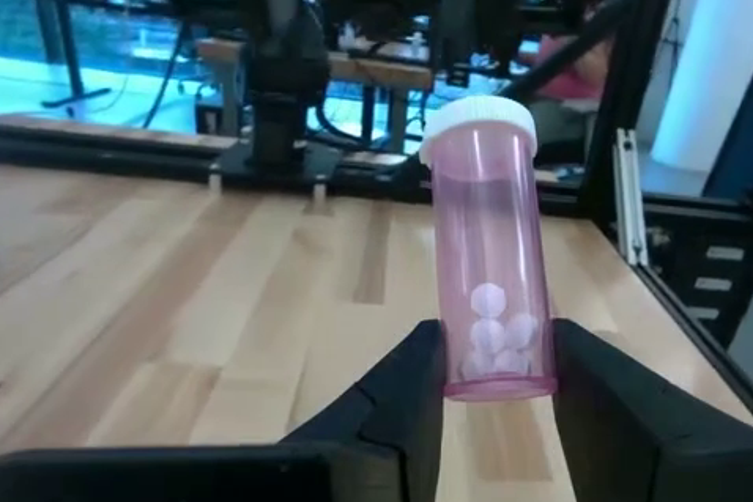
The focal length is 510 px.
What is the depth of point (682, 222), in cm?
59.1
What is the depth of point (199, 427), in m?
0.250
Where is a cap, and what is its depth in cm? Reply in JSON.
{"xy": [481, 107], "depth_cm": 10.8}
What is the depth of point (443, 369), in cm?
9.4
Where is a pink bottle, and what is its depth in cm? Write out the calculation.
Position in the image: (478, 151)
Opposite edges: (474, 96), (499, 399)
Size in pixels = sqrt((499 - 474)^2 + (399 - 96)^2) = 304 px
Real size ≈ 6.2 cm
Distance from the camera = focal length * real size / size in pixels = 510 * 6.2 / 304 = 10.4 cm
